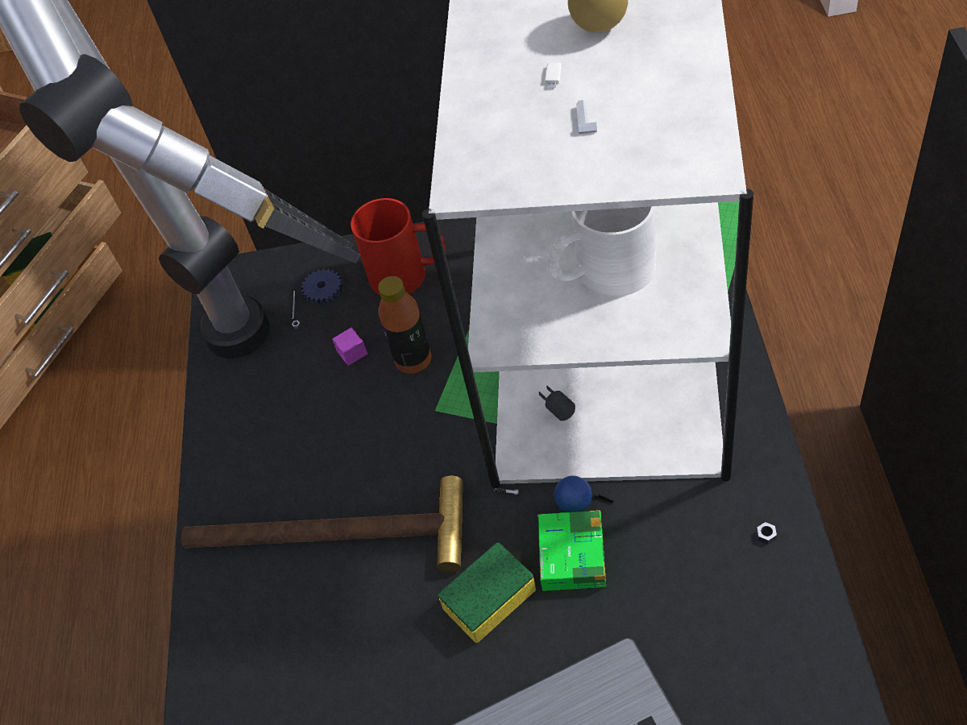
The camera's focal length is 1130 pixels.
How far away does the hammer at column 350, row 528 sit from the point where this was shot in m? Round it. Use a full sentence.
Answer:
The hammer at column 350, row 528 is at a depth of 1.3 m.
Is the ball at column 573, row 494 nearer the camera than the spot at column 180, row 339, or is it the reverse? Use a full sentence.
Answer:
Looking at the ball at column 573, row 494 and the spot at column 180, row 339, what sits nearer the lens is the ball at column 573, row 494.
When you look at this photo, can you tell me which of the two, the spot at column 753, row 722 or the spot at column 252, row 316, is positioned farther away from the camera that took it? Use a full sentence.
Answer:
Of the spot at column 753, row 722 and the spot at column 252, row 316, the more distant from the viewpoint is the spot at column 252, row 316.
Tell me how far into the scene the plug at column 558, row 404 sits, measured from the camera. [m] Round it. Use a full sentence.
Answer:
The plug at column 558, row 404 appears at a camera distance of 1.3 m.
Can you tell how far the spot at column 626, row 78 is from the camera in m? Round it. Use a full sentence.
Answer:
The estimated depth of the spot at column 626, row 78 from the camera is 1.0 m.
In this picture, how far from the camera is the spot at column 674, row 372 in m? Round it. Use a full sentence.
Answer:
The spot at column 674, row 372 has a depth from the camera of 1.4 m.
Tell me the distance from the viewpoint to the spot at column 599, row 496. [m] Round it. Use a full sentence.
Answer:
By my estimate, the spot at column 599, row 496 is 1.3 m from the camera.
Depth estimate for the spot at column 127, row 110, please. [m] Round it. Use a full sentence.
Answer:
The camera sees the spot at column 127, row 110 at a depth of 1.0 m.
